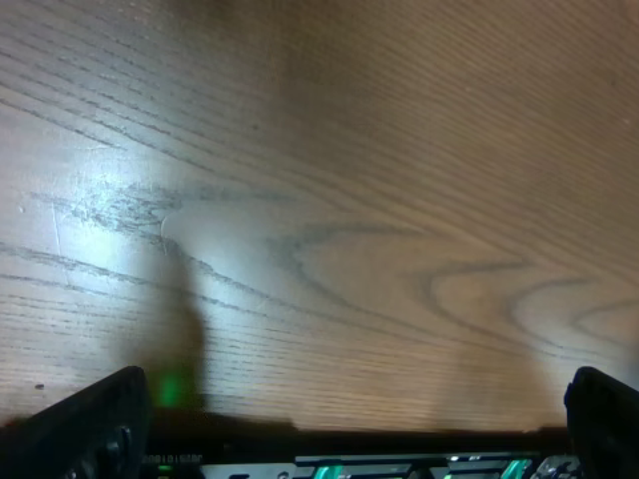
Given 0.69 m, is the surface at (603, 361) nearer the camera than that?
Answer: yes
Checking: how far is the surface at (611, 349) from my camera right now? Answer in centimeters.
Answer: around 44.7 cm
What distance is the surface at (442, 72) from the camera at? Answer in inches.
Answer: around 9.8 in
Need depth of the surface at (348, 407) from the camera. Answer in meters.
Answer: around 0.370 m
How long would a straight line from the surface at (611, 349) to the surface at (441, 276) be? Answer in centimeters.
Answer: around 27.3 cm
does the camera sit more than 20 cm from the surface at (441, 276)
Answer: yes
